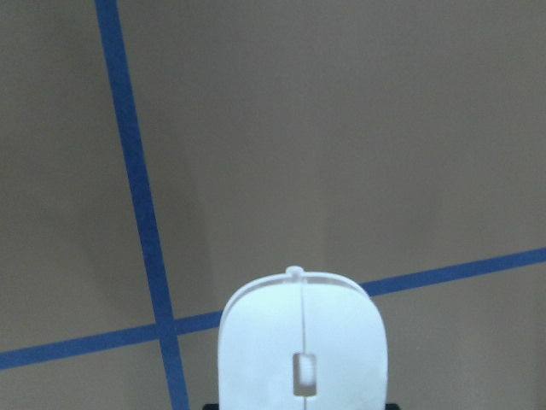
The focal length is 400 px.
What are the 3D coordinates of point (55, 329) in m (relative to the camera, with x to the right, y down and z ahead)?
(-0.117, 0.066, 0.213)

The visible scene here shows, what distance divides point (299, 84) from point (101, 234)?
0.432 ft

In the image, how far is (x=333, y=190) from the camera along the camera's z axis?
229 mm

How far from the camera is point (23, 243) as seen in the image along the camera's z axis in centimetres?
20.2

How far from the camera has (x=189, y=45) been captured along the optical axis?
20.0 centimetres

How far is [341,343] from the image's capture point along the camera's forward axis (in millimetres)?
141

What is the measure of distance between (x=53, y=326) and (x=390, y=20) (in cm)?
24.7

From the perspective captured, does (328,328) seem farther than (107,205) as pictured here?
No

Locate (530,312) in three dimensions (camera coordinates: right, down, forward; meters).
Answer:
(0.176, 0.072, 0.271)

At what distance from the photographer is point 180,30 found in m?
0.20

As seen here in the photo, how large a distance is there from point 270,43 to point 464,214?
0.516ft

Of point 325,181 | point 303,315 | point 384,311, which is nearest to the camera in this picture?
point 303,315

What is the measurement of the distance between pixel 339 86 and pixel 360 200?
0.07 metres

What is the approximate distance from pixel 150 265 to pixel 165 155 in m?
0.06

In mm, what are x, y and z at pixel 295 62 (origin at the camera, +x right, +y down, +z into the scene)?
(12, -77, 211)

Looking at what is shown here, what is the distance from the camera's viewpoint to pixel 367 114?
22.4 centimetres

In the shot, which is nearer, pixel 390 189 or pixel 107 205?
pixel 107 205

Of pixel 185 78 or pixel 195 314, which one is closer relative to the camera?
pixel 185 78

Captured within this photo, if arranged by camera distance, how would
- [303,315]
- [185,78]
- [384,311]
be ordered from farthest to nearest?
[384,311] > [185,78] > [303,315]

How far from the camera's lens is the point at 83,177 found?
201 mm

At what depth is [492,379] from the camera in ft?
0.90

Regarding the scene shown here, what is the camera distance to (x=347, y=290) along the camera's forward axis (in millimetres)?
144

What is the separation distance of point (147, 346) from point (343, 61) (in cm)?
19.3
